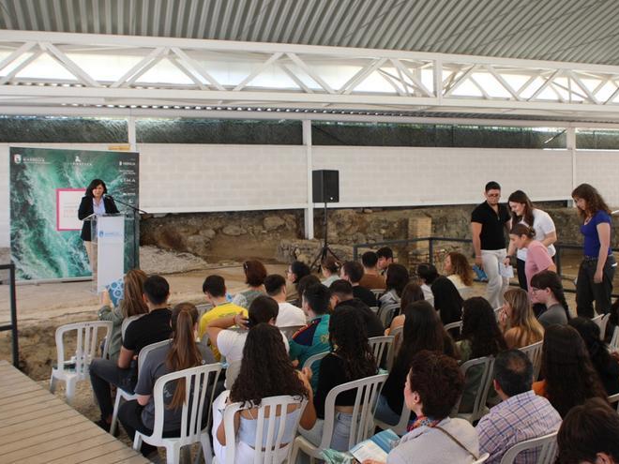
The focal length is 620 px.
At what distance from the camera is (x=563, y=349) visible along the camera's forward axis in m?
2.48

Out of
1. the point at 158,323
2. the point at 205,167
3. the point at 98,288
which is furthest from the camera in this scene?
the point at 205,167

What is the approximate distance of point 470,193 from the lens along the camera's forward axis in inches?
536

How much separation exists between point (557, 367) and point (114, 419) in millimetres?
2608

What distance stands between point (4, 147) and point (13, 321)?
563cm

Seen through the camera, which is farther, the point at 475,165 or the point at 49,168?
the point at 475,165

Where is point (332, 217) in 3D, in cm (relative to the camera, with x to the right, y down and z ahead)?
(48, -31, 1276)

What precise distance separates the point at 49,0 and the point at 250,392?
19.0ft

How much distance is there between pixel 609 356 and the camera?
2829 mm

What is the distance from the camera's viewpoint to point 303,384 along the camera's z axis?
275 cm

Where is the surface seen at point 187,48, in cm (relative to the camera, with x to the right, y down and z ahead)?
(-146, -220, 749)

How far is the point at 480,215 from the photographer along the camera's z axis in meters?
5.89

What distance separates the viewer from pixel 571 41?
28.9 ft

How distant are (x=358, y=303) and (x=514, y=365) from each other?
1479mm

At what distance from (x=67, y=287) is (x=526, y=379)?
766 centimetres

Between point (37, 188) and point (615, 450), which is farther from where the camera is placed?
point (37, 188)

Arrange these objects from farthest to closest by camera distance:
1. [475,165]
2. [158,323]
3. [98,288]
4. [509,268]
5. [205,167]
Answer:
1. [475,165]
2. [205,167]
3. [98,288]
4. [509,268]
5. [158,323]

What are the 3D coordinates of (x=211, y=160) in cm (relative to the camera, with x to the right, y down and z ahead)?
(-179, -131, 1144)

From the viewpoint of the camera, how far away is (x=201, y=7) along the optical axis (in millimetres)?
7170

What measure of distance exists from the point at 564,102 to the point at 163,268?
7495 mm

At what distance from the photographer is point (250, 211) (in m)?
12.3

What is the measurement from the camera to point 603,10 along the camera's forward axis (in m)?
8.06

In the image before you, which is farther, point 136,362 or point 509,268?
point 509,268
